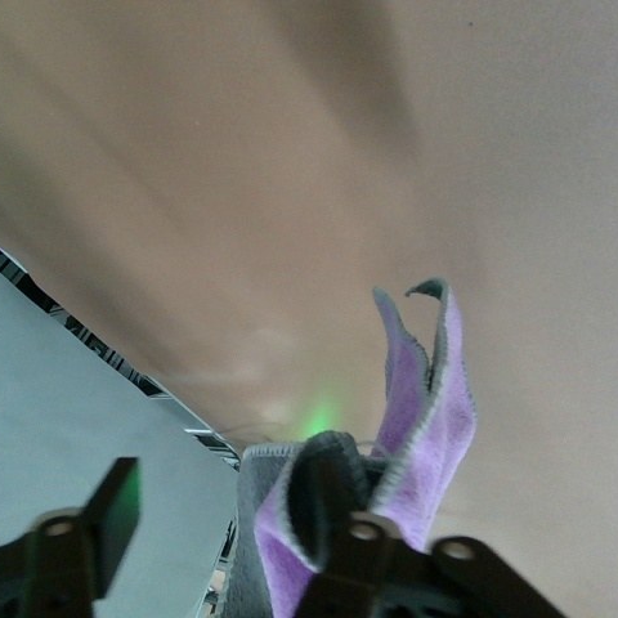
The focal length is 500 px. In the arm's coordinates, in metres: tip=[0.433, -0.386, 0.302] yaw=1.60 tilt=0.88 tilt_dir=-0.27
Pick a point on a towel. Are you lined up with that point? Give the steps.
Towel: pixel (444, 388)
Where the gripper would land if lowered straight down: (385, 74)
Error right in the picture: about 0.064 m
Error up in the picture: about 0.002 m
Picture right, in the arm's axes = (cos(yaw), sin(yaw)) = (cos(1.60), sin(1.60)) = (-0.029, 1.000)
Picture up, in the arm's axes = (-sin(yaw), cos(yaw)) = (-1.000, -0.029)
Move = error right * picture right + error up * picture up = 0.064 * (-0.029, 1.000) + 0.002 * (-1.000, -0.029) = (-0.004, 0.064) m
New position = tip + move = (0.433, -0.386) + (-0.004, 0.064) = (0.429, -0.322) m
Length of the move = sqrt((-0.004)^2 + 0.064^2) = 0.064 m
Lined up (within 0.02 m)? 0.064 >= 0.02, so no
